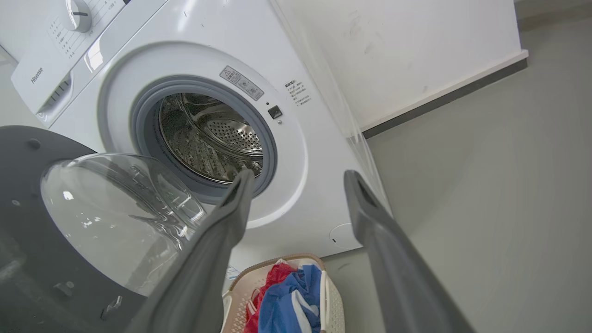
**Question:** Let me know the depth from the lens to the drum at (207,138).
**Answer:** 92.4 centimeters

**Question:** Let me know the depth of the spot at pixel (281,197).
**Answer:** 58.1 centimeters

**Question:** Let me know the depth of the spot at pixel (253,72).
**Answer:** 40.6 centimeters

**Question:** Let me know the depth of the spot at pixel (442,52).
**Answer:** 85.4 centimeters

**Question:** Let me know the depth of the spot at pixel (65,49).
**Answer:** 41.8 centimeters

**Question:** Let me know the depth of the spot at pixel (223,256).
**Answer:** 7.8 centimeters

